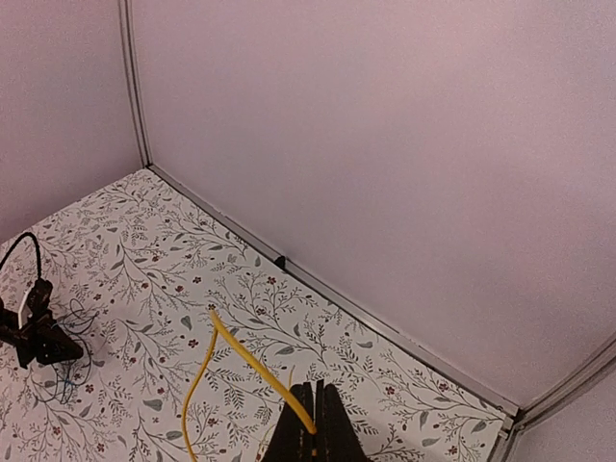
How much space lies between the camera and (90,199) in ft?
2.58

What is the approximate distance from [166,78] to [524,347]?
0.91 meters

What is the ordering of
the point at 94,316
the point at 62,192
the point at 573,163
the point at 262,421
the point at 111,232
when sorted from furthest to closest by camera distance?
the point at 62,192, the point at 111,232, the point at 94,316, the point at 262,421, the point at 573,163

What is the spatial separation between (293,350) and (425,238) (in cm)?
27.5

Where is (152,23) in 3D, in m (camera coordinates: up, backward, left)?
(0.496, -0.623, 0.378)

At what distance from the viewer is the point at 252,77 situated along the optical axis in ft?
1.66

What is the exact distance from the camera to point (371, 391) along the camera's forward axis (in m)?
0.46

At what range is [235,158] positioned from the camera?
64.4cm

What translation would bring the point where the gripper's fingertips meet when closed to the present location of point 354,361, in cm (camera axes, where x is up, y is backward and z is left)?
(-16.3, -40.9, -7.3)

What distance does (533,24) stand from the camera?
221 millimetres

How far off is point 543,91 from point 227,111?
0.53 metres

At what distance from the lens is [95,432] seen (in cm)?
35.5

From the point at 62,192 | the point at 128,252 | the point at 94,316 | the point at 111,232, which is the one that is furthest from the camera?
the point at 62,192

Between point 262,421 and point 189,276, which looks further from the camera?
point 189,276

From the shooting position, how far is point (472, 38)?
0.27 meters

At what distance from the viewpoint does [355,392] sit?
0.46m

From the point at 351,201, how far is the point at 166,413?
43.0cm

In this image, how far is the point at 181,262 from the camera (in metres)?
0.64

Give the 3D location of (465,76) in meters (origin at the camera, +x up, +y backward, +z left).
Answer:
(0.162, -0.297, -0.166)

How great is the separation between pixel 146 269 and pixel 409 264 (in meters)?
0.51

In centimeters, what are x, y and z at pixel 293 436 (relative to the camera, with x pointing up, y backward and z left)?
(-4.7, -6.5, 0.4)

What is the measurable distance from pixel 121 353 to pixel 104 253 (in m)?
0.27

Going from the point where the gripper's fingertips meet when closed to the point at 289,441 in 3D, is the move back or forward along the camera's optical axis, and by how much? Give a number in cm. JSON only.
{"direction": "back", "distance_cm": 3.0}

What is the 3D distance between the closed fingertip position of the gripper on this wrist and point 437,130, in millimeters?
341

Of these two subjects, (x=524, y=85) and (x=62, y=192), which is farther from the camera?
(x=62, y=192)

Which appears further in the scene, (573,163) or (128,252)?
(128,252)

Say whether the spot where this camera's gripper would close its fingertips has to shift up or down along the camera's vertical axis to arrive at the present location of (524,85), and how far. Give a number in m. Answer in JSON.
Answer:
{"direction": "up", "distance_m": 0.197}
